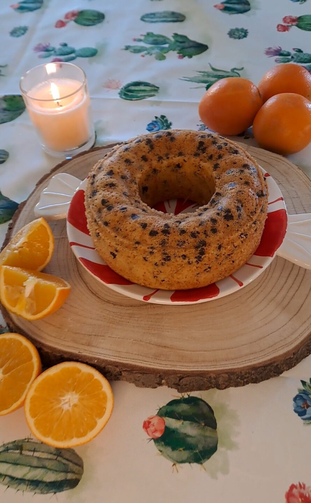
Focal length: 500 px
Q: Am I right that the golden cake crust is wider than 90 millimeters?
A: yes
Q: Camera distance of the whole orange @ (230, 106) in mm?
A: about 557 millimeters
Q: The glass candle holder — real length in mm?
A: about 108 millimeters
